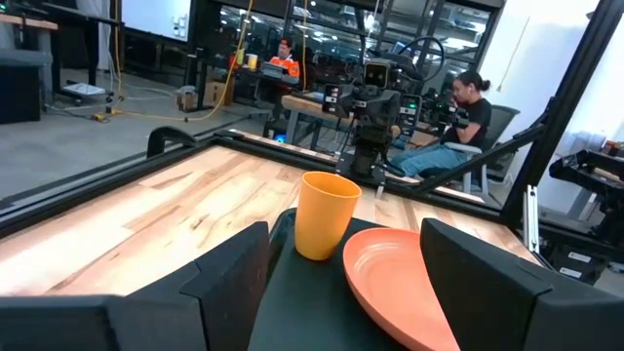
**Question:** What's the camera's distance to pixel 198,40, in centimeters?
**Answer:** 469.2 cm

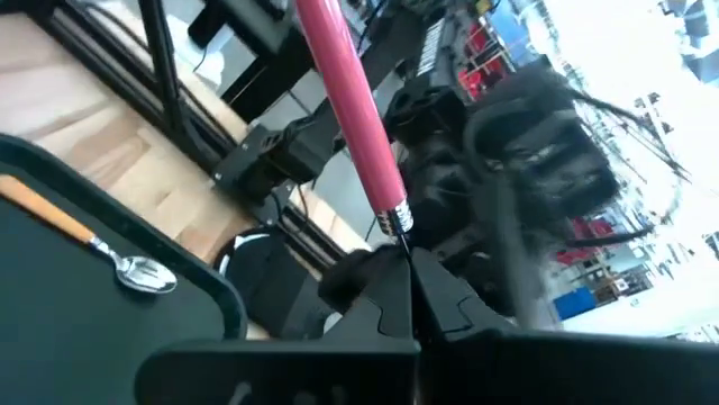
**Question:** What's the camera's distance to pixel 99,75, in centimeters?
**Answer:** 52.6 cm

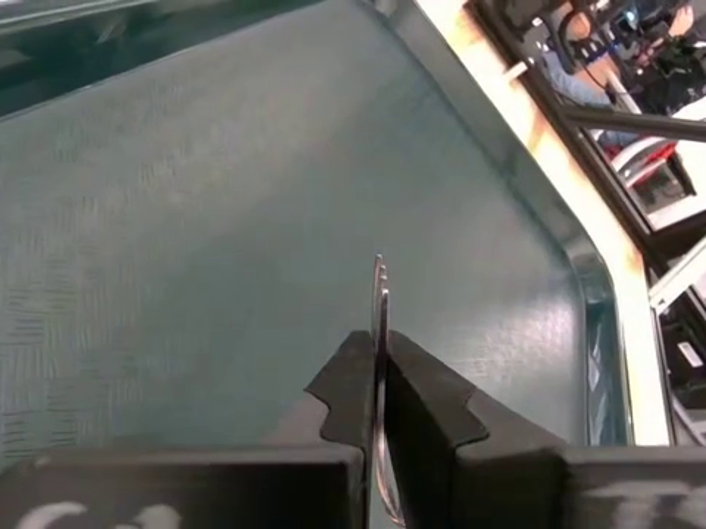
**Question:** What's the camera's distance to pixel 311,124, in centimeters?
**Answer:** 25.1 cm

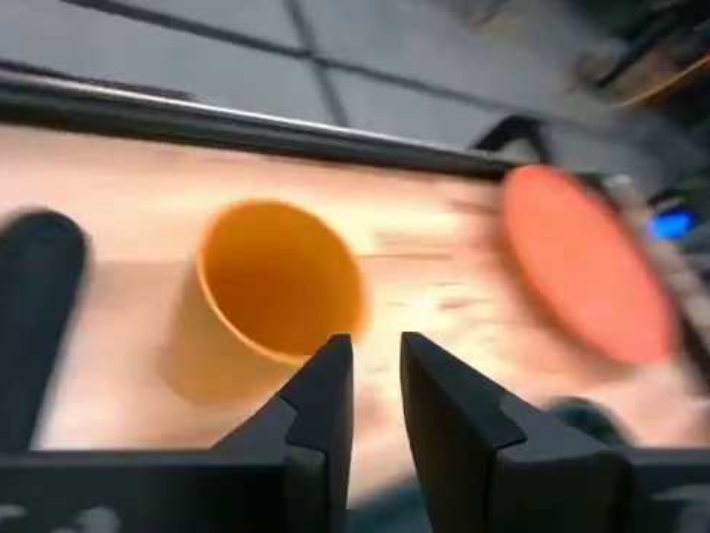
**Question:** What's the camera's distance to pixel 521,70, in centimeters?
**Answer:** 400.3 cm

